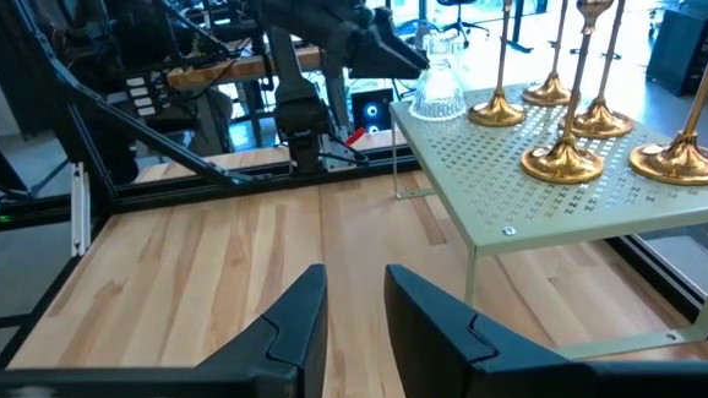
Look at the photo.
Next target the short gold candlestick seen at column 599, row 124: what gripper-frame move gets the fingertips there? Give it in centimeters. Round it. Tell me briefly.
26 cm to the right, 0 cm up and 31 cm forward.
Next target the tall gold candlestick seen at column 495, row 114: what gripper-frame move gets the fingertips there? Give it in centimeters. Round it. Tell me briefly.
18 cm to the right, 1 cm up and 37 cm forward.
